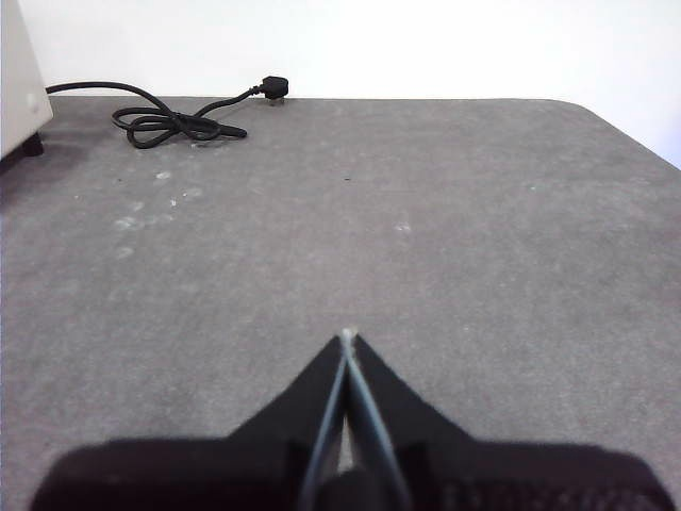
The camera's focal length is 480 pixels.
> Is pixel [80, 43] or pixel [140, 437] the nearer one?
Pixel [140, 437].
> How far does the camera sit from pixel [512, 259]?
37.6 centimetres.
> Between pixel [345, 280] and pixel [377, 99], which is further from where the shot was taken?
Pixel [377, 99].
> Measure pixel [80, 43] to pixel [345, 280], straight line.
57.6 centimetres.
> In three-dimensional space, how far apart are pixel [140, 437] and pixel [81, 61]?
63.3 centimetres.
